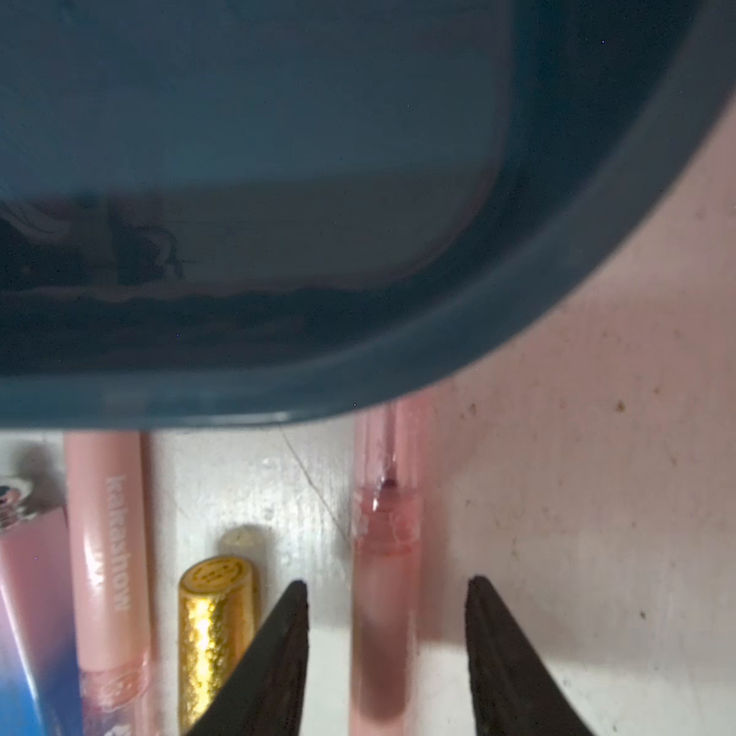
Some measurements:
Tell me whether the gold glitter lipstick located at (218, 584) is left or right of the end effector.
Left, that's it.
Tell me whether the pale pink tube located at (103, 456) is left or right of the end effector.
Left, that's it.
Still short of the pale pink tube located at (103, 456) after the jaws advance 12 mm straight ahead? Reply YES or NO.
YES
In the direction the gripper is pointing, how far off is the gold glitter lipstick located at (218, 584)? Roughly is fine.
Approximately 0.01 m.
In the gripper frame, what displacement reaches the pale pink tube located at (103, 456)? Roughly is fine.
It's 0.08 m to the left, 0.02 m up and 0.02 m forward.
